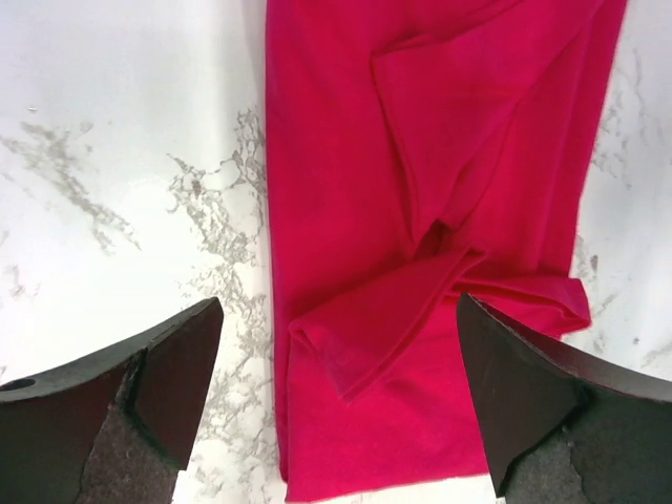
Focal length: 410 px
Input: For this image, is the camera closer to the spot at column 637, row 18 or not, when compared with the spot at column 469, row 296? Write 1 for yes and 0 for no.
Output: 0
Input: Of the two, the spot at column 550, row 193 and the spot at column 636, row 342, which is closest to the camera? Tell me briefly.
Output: I'd say the spot at column 550, row 193.
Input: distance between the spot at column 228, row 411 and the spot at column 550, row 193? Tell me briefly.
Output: 27.1 cm
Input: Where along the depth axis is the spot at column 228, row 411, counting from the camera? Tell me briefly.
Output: Depth: 28.4 cm.
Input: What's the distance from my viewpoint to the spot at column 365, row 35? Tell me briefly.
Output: The spot at column 365, row 35 sits about 22.8 cm away.
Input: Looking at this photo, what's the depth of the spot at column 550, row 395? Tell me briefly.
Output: Depth: 8.1 cm.
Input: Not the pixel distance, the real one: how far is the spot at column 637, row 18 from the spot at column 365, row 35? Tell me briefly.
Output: Best guess: 19.4 cm.
